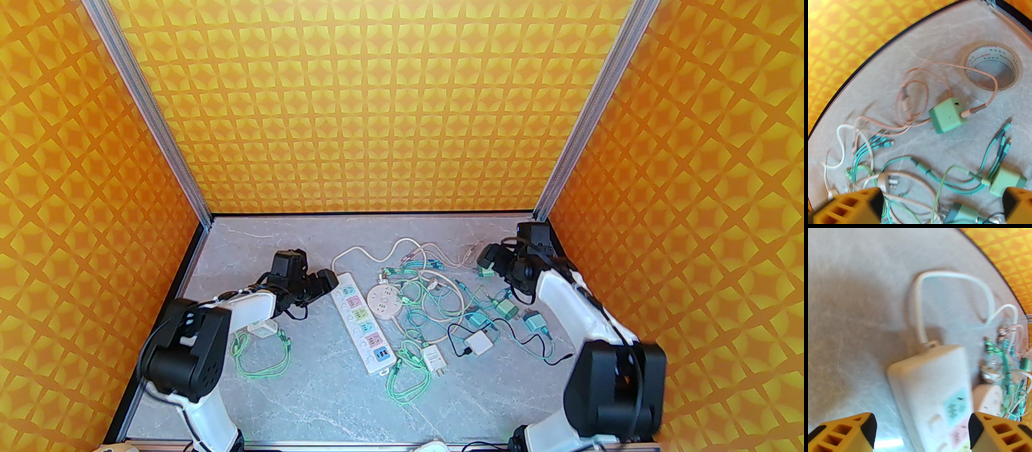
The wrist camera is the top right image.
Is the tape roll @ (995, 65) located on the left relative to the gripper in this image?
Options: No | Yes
No
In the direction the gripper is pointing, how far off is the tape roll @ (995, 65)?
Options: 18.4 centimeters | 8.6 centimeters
18.4 centimeters
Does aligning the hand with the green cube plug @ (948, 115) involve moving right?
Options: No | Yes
Yes
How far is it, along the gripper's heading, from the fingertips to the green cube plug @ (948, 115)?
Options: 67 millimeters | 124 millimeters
124 millimeters
